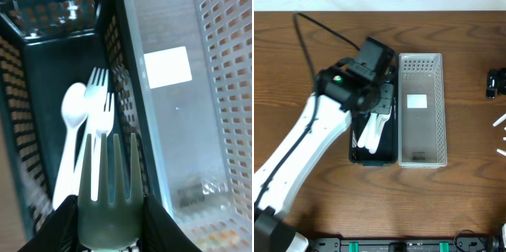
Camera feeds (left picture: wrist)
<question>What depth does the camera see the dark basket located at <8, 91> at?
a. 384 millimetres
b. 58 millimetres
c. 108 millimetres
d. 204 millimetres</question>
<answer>d</answer>
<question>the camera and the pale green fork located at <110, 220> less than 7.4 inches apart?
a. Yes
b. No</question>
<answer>a</answer>
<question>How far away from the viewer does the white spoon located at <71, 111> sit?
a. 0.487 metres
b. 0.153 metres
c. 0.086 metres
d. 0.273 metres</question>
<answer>d</answer>
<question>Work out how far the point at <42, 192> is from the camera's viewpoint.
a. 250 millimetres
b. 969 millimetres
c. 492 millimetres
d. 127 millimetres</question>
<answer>a</answer>
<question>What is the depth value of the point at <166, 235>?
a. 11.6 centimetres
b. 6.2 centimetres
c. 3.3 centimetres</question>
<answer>b</answer>
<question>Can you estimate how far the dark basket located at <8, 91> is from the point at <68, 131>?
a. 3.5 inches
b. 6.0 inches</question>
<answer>a</answer>
